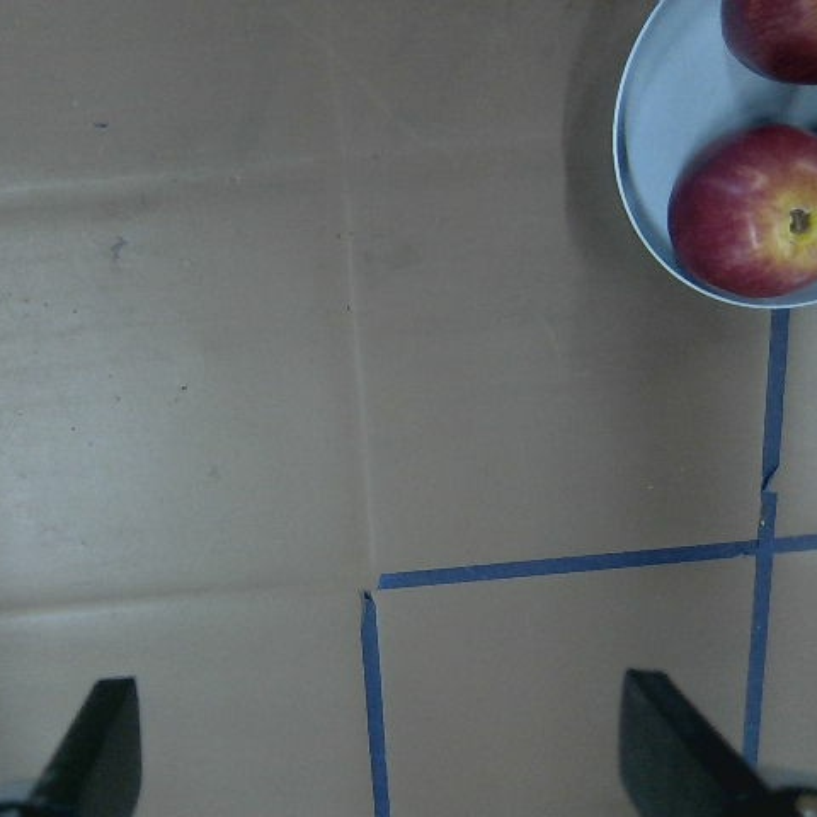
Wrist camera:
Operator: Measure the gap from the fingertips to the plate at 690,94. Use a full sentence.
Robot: The plate at 690,94 lies roughly 36.3 cm from the fingertips.
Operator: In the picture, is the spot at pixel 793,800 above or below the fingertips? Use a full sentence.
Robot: The spot at pixel 793,800 appears below the fingertips in the picture.
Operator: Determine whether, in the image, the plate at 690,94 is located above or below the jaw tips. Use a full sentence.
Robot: In the image, the plate at 690,94 is above the jaw tips.
